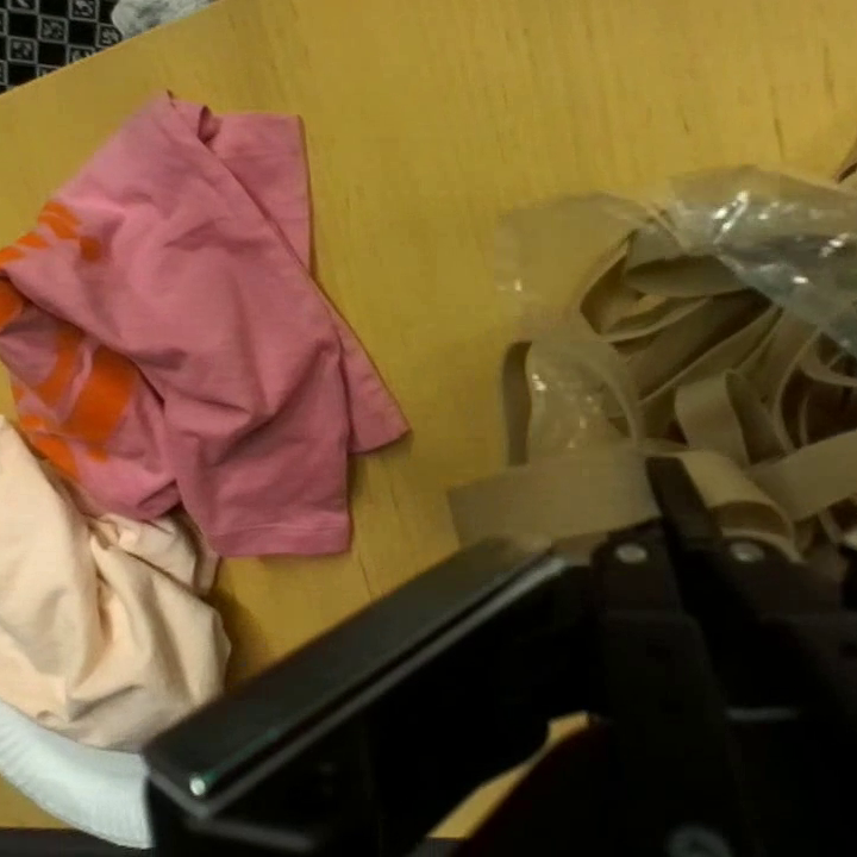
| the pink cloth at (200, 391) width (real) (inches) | 6.3 |
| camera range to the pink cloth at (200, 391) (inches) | 15.2 |
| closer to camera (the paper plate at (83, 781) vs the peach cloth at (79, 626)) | peach cloth |
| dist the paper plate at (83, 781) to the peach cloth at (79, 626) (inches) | 8.3 |
